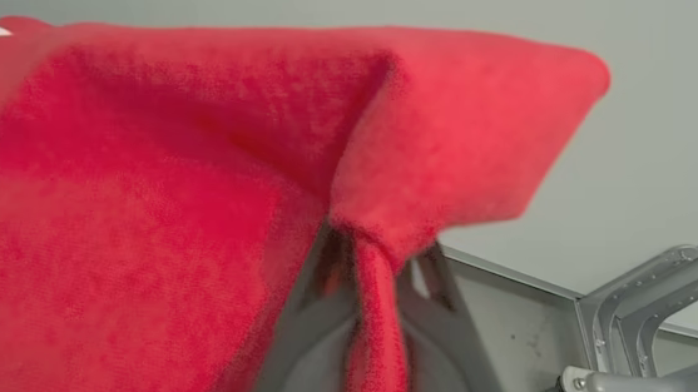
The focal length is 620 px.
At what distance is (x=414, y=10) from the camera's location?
0.516m

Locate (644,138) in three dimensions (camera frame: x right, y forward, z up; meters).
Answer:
(0.322, 0.647, 0.064)

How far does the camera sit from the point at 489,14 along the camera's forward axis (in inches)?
20.51

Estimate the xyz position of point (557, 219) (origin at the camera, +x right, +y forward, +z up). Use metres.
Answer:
(0.265, 0.767, -0.029)

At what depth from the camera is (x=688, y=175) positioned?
0.690 metres

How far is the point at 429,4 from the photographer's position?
20.21 inches

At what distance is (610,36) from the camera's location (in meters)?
0.537

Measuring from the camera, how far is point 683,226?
0.759m

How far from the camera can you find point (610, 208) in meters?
0.746

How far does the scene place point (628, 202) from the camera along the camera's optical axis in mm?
740

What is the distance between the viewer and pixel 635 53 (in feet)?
1.815
